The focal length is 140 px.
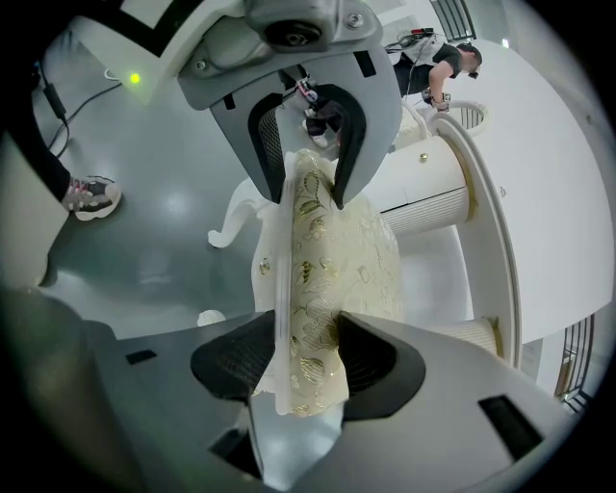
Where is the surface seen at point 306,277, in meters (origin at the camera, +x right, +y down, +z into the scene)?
(0.000, 0.025, 0.101)

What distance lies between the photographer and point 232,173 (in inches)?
11.68

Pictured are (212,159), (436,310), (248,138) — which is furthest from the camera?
(436,310)

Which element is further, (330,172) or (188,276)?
(188,276)

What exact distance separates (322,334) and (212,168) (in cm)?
35.6

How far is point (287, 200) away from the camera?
0.12 m

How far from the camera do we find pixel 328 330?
97mm

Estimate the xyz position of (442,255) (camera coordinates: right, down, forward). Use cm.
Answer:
(78.6, 7.4, 66.5)

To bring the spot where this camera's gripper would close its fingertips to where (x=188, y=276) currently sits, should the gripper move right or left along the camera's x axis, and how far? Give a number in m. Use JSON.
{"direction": "left", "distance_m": 0.189}

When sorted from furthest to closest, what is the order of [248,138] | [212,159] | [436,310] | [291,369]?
[436,310], [212,159], [291,369], [248,138]

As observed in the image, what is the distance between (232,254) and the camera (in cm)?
26.5

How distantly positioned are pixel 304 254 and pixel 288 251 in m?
0.01

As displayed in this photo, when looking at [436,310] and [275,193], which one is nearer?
[275,193]

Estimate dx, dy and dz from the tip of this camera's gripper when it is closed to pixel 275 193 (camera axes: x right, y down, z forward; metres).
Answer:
(-0.018, -0.092, 0.003)

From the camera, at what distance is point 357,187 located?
9.1 centimetres

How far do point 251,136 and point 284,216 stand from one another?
6.3cm

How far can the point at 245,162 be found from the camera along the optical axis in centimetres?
7.8

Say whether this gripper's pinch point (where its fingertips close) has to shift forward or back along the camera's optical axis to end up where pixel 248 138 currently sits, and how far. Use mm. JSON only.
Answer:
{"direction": "back", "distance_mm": 43}

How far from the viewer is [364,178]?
8.5 cm

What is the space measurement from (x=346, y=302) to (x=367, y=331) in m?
0.04

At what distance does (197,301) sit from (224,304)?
4.8 cm

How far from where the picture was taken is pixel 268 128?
0.07 metres

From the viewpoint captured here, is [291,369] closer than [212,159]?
Yes

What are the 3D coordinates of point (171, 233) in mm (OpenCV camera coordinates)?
(-224, -16, 190)

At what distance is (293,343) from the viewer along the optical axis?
9.6 centimetres

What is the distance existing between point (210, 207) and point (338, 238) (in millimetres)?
259

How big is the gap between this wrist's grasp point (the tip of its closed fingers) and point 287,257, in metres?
0.04
